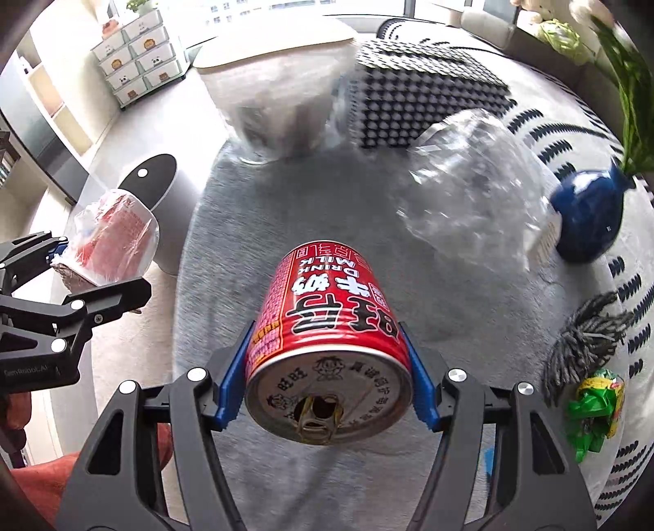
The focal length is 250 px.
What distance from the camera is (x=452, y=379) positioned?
0.07 m

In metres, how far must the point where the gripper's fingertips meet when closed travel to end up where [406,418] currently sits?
0.10

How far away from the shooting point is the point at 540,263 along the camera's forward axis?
146 mm

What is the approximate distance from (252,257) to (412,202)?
5.53 inches

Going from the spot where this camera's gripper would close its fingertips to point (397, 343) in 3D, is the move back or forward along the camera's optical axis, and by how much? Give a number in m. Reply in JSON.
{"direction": "back", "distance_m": 0.044}

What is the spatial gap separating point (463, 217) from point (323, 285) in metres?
0.11

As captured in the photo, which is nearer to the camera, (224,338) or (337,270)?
(337,270)

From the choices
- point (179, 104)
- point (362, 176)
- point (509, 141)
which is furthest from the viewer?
point (179, 104)

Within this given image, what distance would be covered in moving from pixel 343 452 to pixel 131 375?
750 mm

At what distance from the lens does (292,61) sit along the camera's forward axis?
15.0cm

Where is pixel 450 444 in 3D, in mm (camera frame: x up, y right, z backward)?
(-46, 31, -45)

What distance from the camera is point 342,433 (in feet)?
0.31

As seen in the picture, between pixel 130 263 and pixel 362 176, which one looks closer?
pixel 130 263

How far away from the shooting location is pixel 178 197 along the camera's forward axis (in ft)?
1.52

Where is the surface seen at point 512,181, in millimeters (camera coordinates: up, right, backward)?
(60, 137, -141)

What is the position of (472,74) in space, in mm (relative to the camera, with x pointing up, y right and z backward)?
(207, 160, -182)

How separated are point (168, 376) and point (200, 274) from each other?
0.55m

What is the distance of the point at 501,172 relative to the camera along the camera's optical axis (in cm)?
14.2

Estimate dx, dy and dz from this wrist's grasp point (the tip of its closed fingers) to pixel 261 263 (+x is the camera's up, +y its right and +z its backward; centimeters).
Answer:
(3.6, -5.8, -8.3)

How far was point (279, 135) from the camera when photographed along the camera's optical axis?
0.763 feet

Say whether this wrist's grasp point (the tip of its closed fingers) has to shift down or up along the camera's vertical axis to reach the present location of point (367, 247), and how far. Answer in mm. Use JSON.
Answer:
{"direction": "up", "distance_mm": 49}

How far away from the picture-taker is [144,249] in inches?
4.85

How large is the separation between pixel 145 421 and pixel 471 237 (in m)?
0.20

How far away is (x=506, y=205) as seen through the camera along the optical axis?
0.14 metres

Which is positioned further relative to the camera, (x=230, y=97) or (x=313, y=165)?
(x=313, y=165)

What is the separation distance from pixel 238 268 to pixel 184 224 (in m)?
0.40

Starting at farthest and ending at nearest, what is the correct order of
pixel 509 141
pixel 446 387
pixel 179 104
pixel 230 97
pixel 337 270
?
pixel 179 104, pixel 230 97, pixel 509 141, pixel 337 270, pixel 446 387
